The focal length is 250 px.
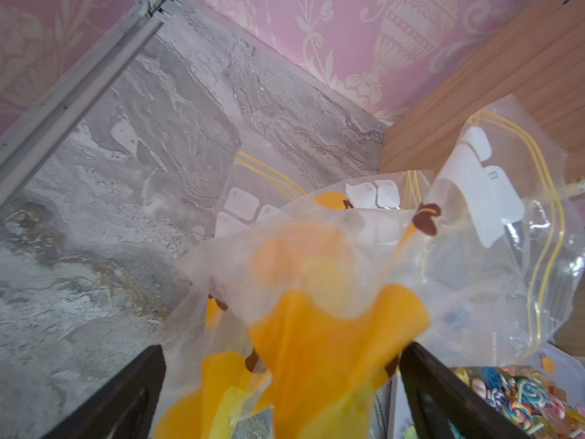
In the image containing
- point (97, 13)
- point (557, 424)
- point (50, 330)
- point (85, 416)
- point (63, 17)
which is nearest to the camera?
point (85, 416)

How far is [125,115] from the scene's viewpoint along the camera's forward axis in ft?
0.768

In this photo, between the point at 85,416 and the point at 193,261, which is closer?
the point at 85,416

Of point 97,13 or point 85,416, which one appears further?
point 97,13

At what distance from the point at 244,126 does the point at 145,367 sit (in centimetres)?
25.5

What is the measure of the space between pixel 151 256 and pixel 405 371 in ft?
0.654

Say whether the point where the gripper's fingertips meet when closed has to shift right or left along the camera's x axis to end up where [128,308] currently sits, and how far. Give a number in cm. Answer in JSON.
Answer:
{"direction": "left", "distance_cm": 12.5}

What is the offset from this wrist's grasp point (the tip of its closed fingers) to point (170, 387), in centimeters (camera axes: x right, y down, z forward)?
(-8.9, 7.0, 8.9)

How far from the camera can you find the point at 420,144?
0.988 ft

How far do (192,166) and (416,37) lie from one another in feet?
1.054

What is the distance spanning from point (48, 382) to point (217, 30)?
375mm

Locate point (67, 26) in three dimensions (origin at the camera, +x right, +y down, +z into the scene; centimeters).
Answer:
(-22.8, -18.3, 23.8)

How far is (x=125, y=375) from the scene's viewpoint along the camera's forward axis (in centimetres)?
7.5

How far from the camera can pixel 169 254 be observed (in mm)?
213

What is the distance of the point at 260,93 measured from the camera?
31.5cm

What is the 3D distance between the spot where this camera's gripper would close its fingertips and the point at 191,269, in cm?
14.5

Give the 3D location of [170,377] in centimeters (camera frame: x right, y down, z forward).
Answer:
(-9.3, 11.3, 18.7)

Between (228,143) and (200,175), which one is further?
(228,143)

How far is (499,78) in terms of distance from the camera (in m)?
0.235

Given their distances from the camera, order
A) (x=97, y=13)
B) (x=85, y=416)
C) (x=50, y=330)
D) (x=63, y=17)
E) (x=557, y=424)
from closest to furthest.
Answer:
(x=85, y=416) → (x=50, y=330) → (x=63, y=17) → (x=97, y=13) → (x=557, y=424)

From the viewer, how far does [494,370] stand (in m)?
0.318

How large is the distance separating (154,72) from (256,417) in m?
0.330

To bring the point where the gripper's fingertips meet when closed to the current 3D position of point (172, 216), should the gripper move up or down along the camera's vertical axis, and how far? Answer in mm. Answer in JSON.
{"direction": "up", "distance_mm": 52}

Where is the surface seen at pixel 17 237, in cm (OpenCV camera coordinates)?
(-20.2, 1.3, 17.4)

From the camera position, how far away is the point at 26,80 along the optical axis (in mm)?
217

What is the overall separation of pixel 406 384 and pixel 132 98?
1.003ft

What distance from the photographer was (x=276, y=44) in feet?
1.205
